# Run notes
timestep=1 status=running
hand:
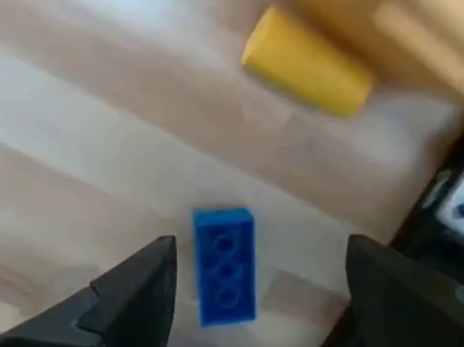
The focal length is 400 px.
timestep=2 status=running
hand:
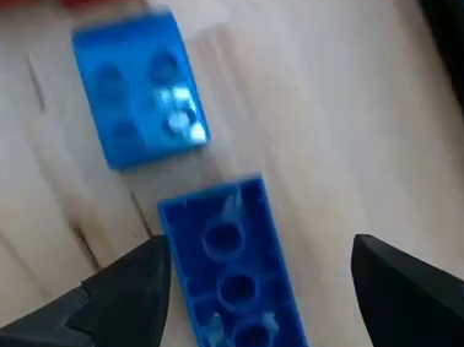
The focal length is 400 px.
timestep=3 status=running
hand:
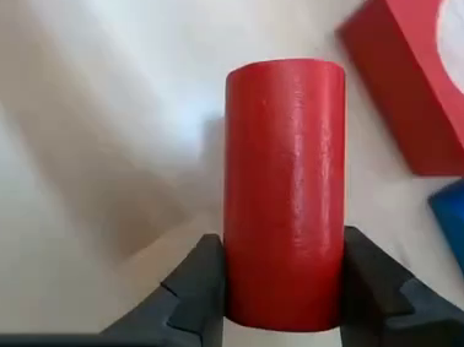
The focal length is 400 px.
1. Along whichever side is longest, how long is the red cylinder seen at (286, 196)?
Measured end to end, the red cylinder seen at (286, 196) is approximately 57mm.
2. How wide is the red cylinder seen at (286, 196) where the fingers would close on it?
The real-world width of the red cylinder seen at (286, 196) is close to 27mm.
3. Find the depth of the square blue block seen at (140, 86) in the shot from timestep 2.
Relative to the camera, the square blue block seen at (140, 86) in the shot from timestep 2 sits at a depth of 115mm.
